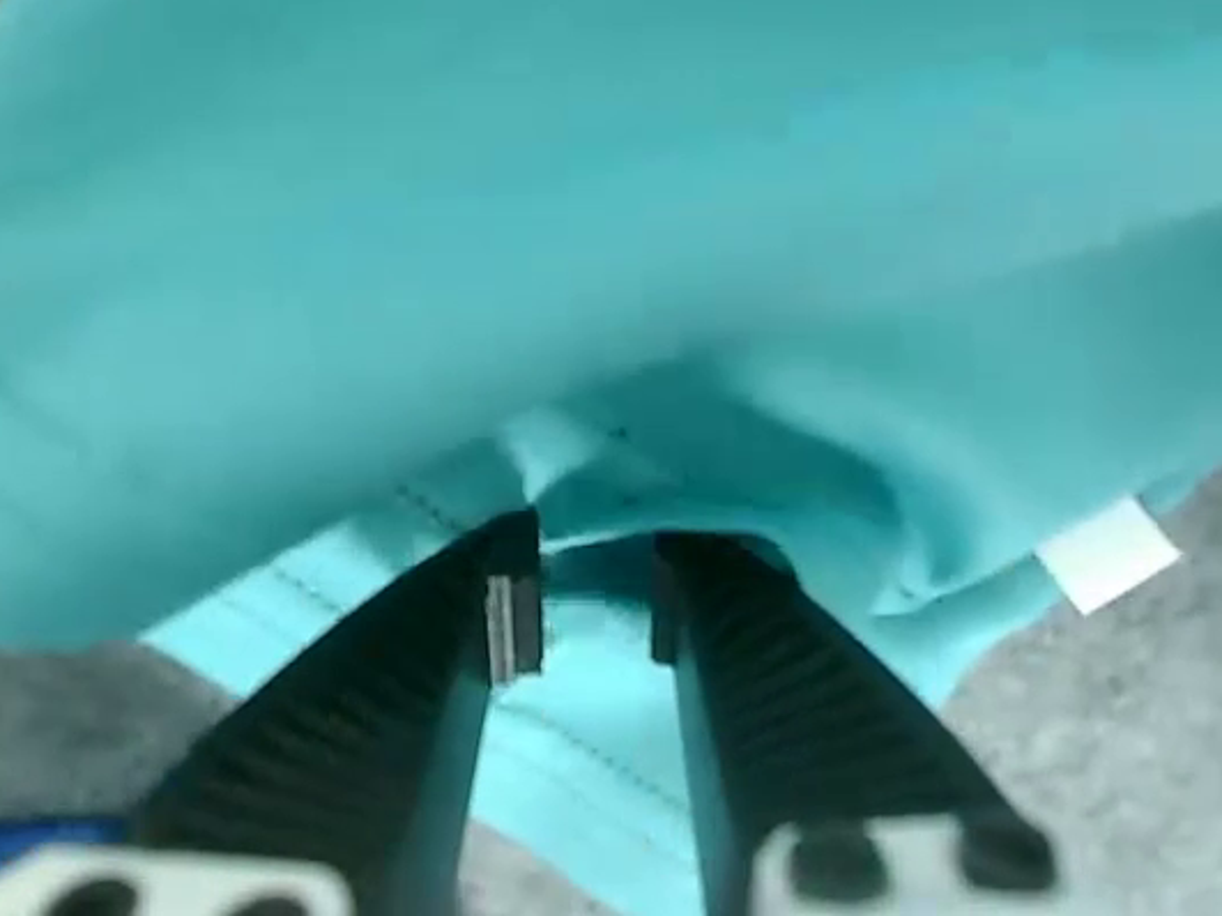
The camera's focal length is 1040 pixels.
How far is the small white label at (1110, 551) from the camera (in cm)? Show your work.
Actual size ≈ 1.4 cm
Edge pixels: (1058, 584), (1157, 524)
Size in the image = √((1157 − 1058)² + (584 − 524)²) = 116 px
Distance = focal length × actual size / size in the image = 1040 × 1.4 / 116 = 12.6 cm
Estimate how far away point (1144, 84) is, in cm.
11.6
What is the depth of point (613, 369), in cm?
12.1
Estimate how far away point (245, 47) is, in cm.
10.7
